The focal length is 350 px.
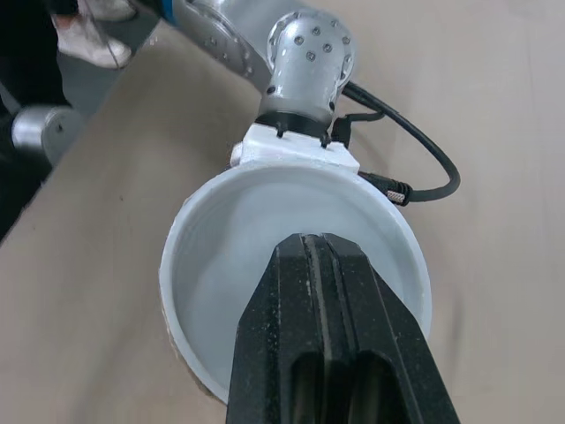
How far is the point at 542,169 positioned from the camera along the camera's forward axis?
1.002 ft

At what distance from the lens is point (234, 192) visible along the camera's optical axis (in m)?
0.100

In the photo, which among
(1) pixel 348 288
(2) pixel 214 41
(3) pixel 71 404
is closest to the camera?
(1) pixel 348 288

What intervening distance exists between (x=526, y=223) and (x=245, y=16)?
26.7 centimetres

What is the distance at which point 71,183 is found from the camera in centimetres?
22.7

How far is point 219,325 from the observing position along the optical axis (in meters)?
0.092

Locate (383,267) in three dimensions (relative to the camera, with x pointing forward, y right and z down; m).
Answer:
(0.104, 0.030, 0.017)

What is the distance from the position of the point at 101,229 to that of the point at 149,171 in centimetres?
5.0

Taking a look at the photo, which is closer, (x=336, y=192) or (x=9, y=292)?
(x=336, y=192)

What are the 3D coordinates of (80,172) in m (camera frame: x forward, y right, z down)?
(0.231, -0.137, -0.027)

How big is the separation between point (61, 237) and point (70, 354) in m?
0.070

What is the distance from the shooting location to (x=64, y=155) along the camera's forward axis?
0.774 ft

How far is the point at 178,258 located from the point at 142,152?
7.13 inches

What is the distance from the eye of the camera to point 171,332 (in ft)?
0.245

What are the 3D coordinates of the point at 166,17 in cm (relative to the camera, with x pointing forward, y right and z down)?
(25.1, -8.6, -14.3)

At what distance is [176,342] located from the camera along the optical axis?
0.246 ft

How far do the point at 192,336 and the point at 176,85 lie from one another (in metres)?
0.237

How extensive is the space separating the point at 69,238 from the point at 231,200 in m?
0.162

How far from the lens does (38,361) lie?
0.183 m

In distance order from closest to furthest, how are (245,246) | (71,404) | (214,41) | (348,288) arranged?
(348,288), (245,246), (71,404), (214,41)

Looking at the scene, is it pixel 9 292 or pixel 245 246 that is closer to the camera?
pixel 245 246

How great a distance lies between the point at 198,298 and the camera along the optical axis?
3.60 inches

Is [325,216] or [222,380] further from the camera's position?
[325,216]
